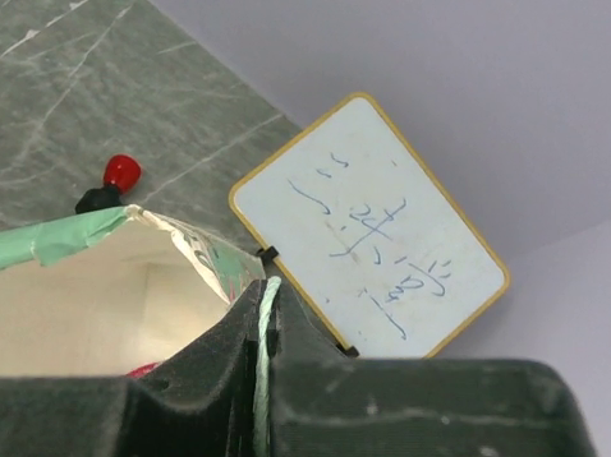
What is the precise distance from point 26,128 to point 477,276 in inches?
20.73

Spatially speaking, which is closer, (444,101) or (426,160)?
(444,101)

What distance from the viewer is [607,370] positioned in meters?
0.48

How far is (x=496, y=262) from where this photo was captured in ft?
2.01

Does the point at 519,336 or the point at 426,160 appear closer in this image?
the point at 519,336

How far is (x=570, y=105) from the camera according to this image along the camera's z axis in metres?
0.55

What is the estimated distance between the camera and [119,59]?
1.954 ft

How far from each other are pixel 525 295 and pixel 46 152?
0.59 m

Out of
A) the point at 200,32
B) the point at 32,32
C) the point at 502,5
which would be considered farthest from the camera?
the point at 200,32

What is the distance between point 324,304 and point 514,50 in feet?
1.12

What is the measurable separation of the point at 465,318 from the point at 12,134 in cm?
53.6

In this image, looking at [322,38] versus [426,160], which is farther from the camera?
[426,160]

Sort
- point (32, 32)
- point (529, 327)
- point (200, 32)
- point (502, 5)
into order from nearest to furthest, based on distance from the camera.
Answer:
point (502, 5) < point (32, 32) < point (529, 327) < point (200, 32)

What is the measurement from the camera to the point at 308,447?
37 millimetres

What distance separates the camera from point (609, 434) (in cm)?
44.2

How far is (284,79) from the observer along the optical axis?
2.217ft

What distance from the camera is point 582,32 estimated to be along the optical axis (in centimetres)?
49.3

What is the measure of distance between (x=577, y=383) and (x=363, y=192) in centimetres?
29.6

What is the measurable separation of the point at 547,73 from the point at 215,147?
1.255ft

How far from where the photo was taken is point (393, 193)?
0.60m

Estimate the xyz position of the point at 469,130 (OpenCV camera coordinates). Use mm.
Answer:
(200, -119, 619)

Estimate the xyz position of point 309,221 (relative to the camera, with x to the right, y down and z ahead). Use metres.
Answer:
(0.005, -0.008, 0.578)

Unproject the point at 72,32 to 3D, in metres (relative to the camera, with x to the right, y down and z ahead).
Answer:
(-0.272, -0.228, 0.574)
